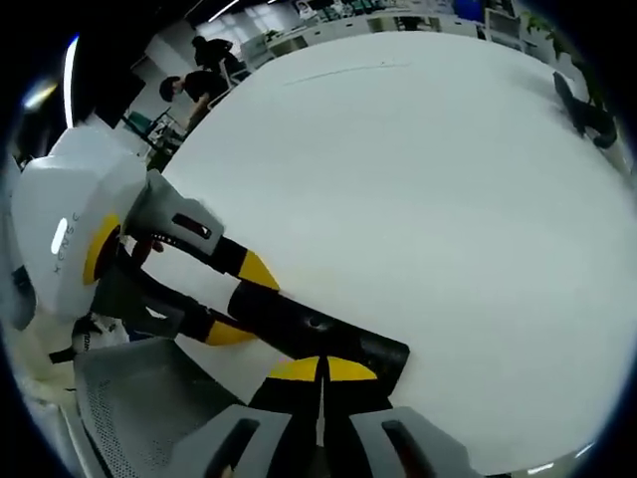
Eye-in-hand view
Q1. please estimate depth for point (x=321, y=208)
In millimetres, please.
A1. 194 millimetres, roughly.

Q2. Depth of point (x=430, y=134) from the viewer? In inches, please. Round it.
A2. I'd say 7 inches.

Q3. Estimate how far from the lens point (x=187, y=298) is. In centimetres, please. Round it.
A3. 13 centimetres.

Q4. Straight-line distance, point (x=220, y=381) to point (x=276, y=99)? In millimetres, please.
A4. Best guess: 510 millimetres.

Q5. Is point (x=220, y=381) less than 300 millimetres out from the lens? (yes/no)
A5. Yes.

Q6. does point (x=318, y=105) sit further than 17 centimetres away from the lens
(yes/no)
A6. Yes.

